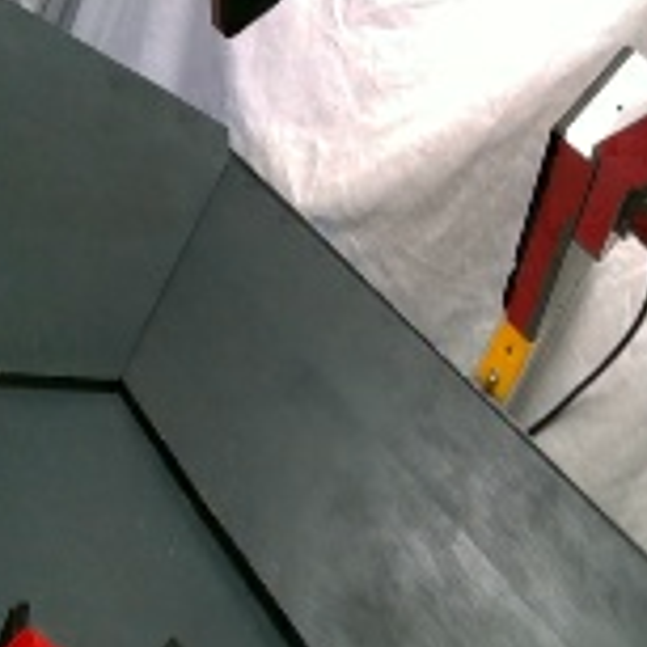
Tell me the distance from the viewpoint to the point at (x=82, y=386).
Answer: 506 millimetres
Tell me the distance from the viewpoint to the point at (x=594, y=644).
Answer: 425 millimetres
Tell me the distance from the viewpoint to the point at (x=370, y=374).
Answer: 527 millimetres
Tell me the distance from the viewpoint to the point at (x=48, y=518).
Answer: 388 millimetres
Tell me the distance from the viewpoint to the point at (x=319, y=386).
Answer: 522 millimetres
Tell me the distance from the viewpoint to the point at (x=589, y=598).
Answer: 440 millimetres
